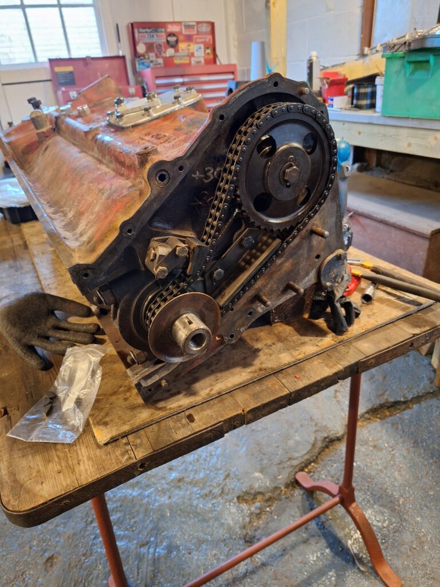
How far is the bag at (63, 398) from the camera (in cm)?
53.9
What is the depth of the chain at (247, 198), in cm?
43.0
